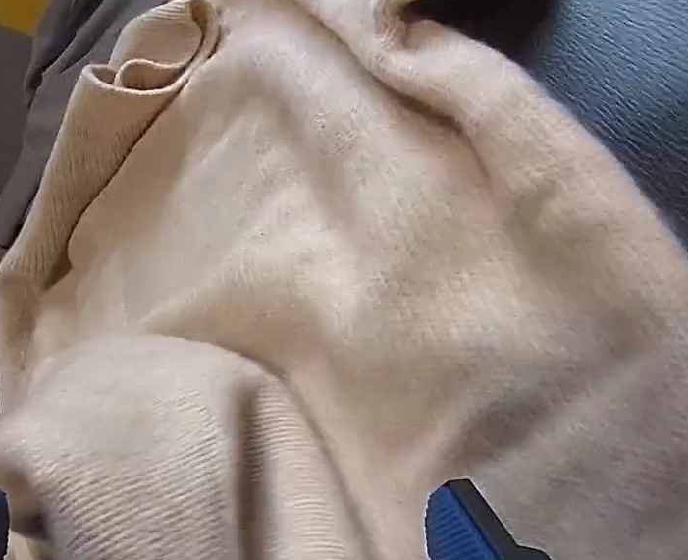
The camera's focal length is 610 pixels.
Q: I need to know which of pixel (475,267) and pixel (395,113) is farther from the camera. Answer in a sentence.
A: Between pixel (395,113) and pixel (475,267), the one that lies farther from the camera is pixel (395,113).
Q: So is pixel (76,557) further from the camera than 0.07 meters, would you say?
A: yes
Q: Of the two, pixel (421,332) and pixel (38,103), which one is farther back? Answer in a sentence.
A: Of pixel (421,332) and pixel (38,103), the more distant from the viewpoint is pixel (38,103).
Q: From this vantage point, how far off is pixel (423,300), in m? Answer in a sentence.
A: Seen from the camera, pixel (423,300) lies at a depth of 0.154 meters.
